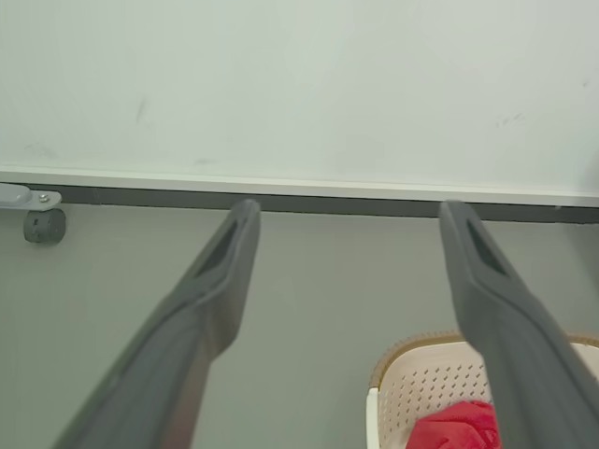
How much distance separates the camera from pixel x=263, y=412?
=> 22.2 in
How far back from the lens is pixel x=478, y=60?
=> 24.4 in
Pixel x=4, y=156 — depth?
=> 30.6 in
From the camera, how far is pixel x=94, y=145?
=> 29.6 in
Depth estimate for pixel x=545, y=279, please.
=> 27.8 in
